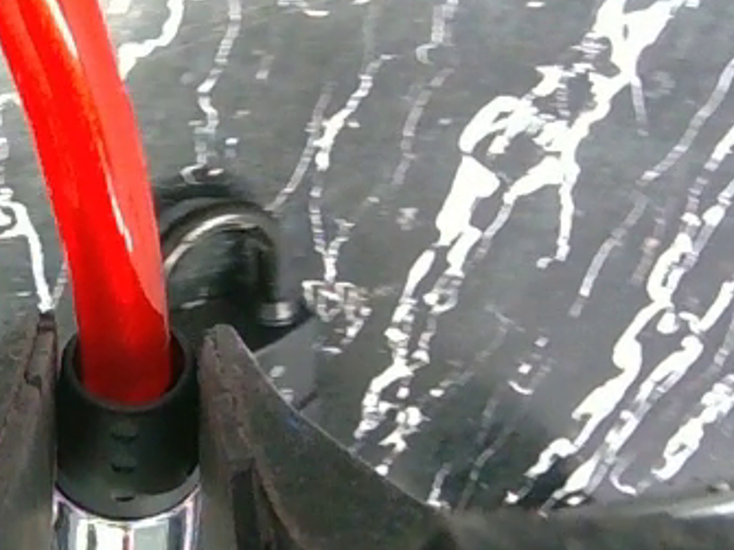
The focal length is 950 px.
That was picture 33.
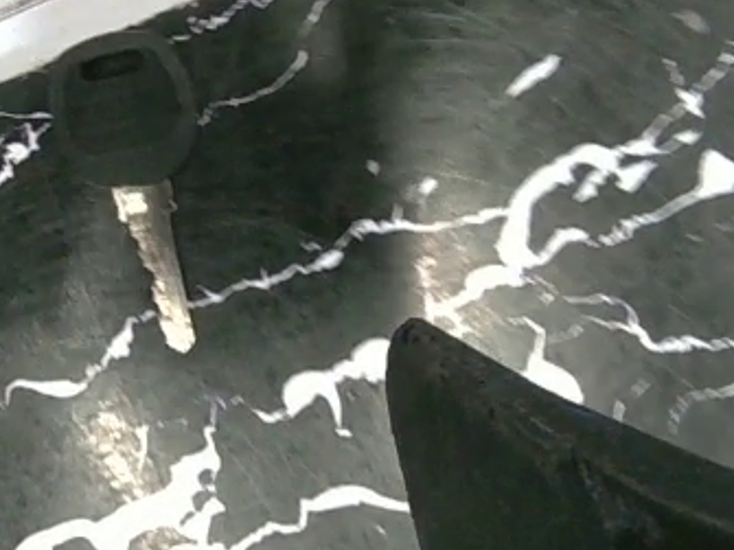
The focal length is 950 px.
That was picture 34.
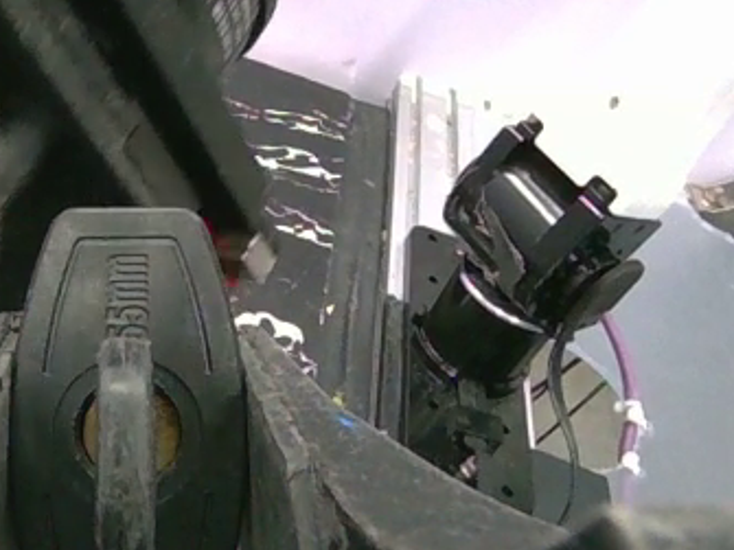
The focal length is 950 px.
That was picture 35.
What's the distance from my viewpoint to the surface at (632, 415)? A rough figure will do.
59cm.
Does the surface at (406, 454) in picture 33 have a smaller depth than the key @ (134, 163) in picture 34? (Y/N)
N.
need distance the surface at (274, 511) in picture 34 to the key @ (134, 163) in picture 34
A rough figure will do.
8cm.
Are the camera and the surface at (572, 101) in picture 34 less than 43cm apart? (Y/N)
Y.
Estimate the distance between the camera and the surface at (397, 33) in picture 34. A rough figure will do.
18cm.
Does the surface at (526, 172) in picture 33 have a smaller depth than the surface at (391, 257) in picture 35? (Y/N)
Y.
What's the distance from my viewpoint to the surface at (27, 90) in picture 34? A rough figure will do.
17cm.
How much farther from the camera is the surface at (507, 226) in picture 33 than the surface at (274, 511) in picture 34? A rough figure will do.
13cm.
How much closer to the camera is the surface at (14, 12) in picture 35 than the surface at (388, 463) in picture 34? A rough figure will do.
8cm.
